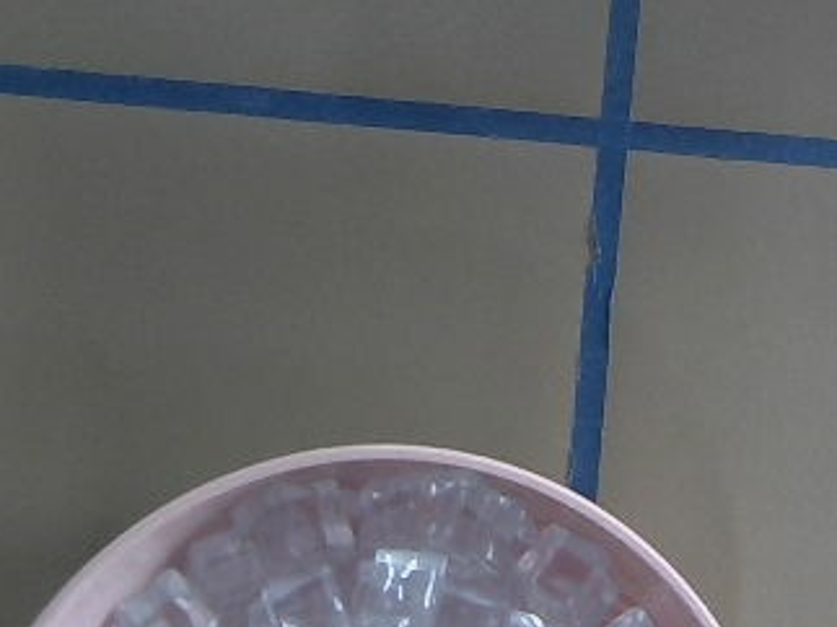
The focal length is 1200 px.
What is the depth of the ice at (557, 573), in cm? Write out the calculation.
True size ~ 3.0 cm
Edge pixels: (525, 552), (609, 608)
Size in the image = sqrt((609 - 525)**2 + (608 - 552)**2) = 101 px
Distance from the camera = focal length * true size / size in the image = 1200 * 3.0 / 101 = 35.6 cm
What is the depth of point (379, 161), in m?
0.403
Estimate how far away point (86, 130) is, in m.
0.399
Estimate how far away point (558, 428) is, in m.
0.396
